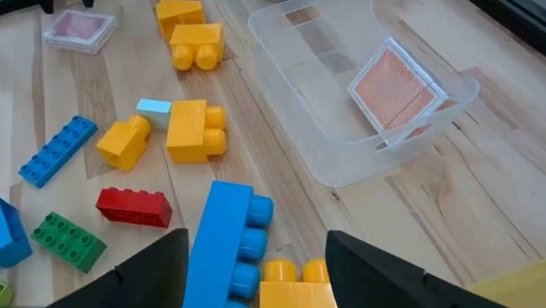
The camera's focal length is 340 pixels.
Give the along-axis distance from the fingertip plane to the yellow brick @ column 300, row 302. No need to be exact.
Looks like 107 millimetres.

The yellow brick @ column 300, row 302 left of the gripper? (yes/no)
No.

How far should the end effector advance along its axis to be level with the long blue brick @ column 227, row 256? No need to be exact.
Estimated 142 millimetres.

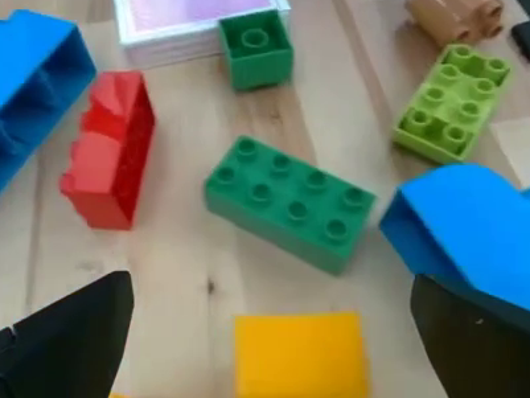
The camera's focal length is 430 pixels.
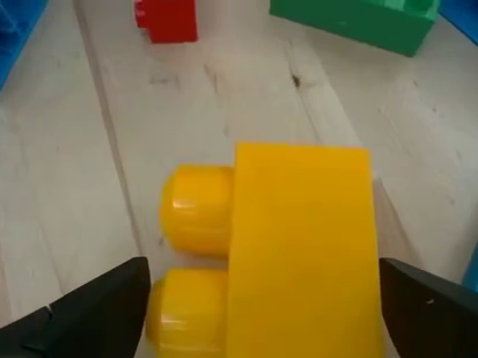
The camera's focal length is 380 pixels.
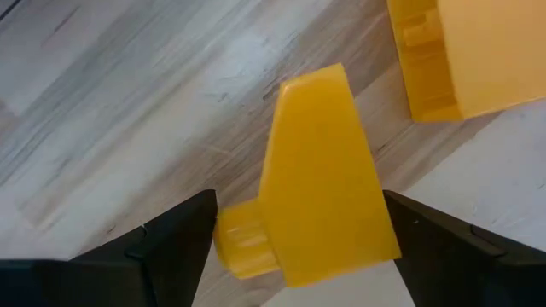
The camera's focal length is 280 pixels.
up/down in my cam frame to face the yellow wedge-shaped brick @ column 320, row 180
Looks like up.

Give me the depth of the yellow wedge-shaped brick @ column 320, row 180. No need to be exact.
Around 87 millimetres.

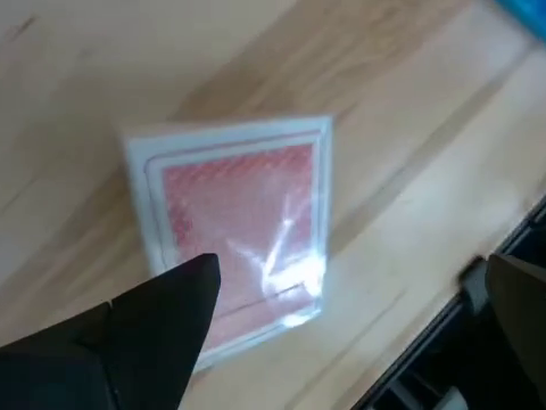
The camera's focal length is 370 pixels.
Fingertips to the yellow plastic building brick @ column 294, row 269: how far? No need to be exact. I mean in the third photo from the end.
Around 17 millimetres, I'd say.

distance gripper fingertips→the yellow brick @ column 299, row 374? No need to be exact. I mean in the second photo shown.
The gap is 20 millimetres.

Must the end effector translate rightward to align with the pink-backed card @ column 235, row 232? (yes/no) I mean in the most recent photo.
No.

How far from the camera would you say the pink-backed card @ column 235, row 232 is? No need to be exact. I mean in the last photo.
133 millimetres or so.

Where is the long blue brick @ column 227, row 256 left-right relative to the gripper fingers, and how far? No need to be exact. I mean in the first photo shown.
Looks like 10 millimetres to the left.

